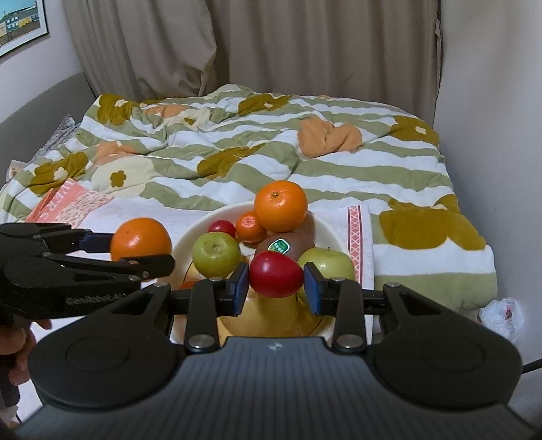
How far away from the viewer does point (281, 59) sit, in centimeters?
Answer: 115.4 cm
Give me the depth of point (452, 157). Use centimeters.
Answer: 84.8 cm
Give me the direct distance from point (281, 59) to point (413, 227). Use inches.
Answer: 44.0 in
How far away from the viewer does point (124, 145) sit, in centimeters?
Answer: 88.2 cm
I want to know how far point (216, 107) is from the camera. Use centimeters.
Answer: 102.3 cm
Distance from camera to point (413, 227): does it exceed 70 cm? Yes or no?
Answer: no
